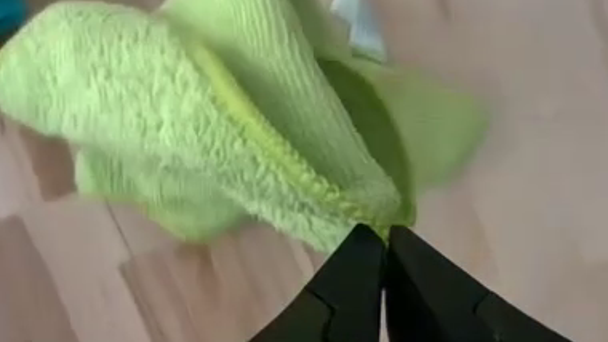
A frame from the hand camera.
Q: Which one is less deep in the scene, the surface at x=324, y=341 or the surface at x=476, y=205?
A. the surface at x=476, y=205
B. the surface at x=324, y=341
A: B
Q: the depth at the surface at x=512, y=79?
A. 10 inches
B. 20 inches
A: A
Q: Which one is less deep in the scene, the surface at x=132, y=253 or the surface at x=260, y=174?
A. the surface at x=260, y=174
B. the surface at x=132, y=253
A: A
